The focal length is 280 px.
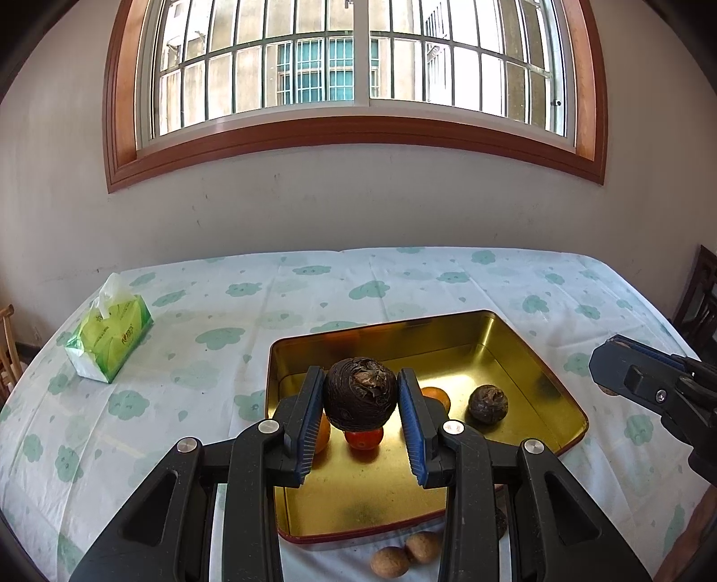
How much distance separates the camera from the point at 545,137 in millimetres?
593

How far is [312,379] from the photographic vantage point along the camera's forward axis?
10.9cm

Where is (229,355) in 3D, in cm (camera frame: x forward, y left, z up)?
(29.6, 15.4, -6.1)

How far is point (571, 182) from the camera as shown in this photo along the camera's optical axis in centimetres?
58.3

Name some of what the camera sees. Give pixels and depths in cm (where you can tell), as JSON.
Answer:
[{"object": "tablecloth", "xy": [403, 287], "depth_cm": 42.9}, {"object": "red fruit", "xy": [364, 438], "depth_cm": 18.9}, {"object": "gold tin", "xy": [533, 363], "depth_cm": 22.0}, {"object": "dark wrinkled fruit", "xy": [359, 394], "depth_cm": 10.6}, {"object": "orange", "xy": [320, 433]}]

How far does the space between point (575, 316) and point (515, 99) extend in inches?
31.60

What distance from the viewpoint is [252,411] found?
0.231m

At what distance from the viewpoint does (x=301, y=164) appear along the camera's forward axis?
0.568 metres

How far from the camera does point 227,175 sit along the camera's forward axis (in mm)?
563

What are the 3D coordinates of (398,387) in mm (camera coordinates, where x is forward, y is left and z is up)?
(114, -17, -36)

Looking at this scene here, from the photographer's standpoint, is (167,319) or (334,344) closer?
(334,344)

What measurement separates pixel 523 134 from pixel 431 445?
88.4cm

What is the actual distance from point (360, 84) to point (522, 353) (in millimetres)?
704

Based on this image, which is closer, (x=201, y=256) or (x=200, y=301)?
(x=200, y=301)

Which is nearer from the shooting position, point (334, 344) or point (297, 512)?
point (297, 512)

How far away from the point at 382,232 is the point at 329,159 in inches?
8.66

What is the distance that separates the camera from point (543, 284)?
1.441 feet

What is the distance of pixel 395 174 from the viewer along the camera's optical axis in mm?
591
